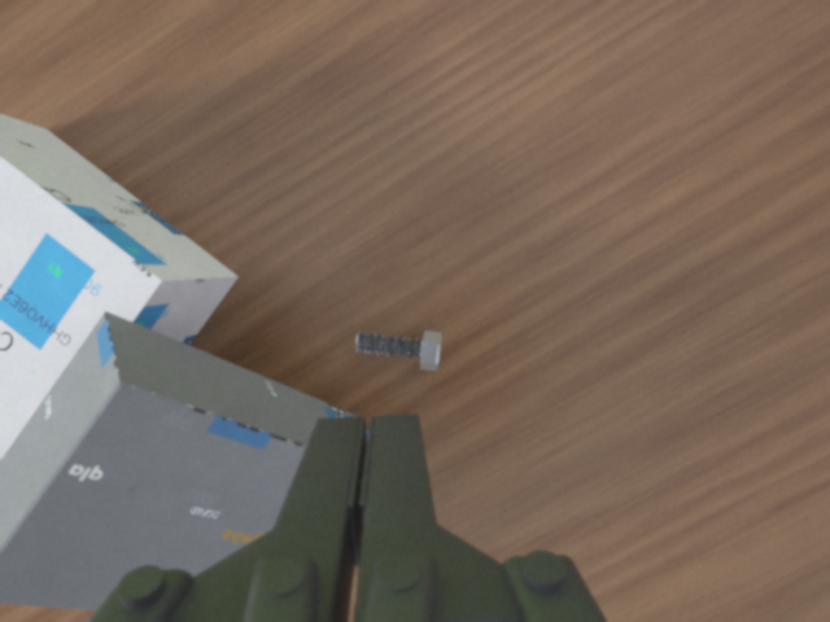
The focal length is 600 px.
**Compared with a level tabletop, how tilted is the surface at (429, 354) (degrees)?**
1 deg

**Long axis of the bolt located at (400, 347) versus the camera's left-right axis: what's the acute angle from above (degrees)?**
7 deg

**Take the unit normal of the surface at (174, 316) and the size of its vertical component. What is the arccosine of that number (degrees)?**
90 deg

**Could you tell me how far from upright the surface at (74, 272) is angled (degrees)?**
90 deg

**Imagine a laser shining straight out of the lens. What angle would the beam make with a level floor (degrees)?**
84 deg

